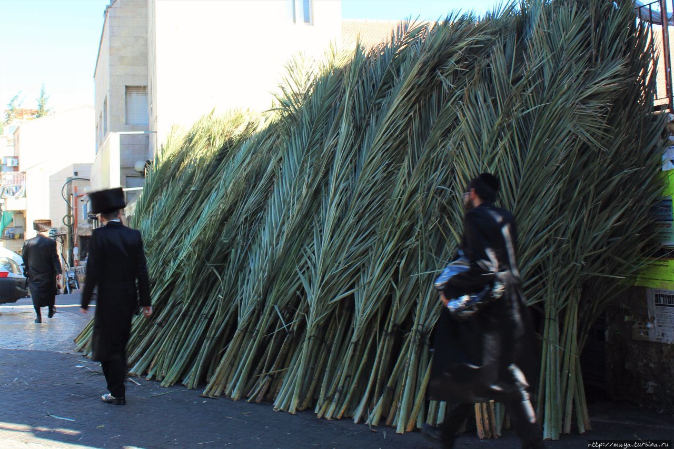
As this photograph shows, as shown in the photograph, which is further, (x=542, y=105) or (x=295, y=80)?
(x=295, y=80)

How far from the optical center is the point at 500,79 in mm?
4953

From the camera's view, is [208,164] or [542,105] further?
[208,164]

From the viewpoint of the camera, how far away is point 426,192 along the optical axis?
15.7 ft

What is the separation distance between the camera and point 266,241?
555 centimetres

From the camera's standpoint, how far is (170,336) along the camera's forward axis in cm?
599

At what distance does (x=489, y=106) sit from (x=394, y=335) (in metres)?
1.88

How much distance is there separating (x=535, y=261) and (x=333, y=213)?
1632 mm

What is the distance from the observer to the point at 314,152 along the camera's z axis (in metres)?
5.79

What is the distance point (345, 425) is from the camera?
4500 millimetres

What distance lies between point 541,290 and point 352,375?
4.85ft

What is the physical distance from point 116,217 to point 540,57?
11.9ft

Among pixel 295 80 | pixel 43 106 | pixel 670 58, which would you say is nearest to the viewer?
pixel 670 58

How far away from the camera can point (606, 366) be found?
521 cm

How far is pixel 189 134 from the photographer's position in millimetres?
8930

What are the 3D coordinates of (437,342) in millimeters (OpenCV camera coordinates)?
(560, 655, 3562)

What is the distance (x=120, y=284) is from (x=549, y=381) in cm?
332

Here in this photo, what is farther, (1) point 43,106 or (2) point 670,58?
(1) point 43,106

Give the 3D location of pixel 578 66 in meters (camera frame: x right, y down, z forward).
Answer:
(1.79, -1.18, 4.76)

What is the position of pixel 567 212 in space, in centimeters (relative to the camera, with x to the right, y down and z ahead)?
(157, -8, 437)

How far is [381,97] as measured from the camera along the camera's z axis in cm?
575

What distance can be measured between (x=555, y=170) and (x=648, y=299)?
4.36 feet

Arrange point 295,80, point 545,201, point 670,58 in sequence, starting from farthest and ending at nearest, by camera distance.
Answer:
1. point 295,80
2. point 670,58
3. point 545,201
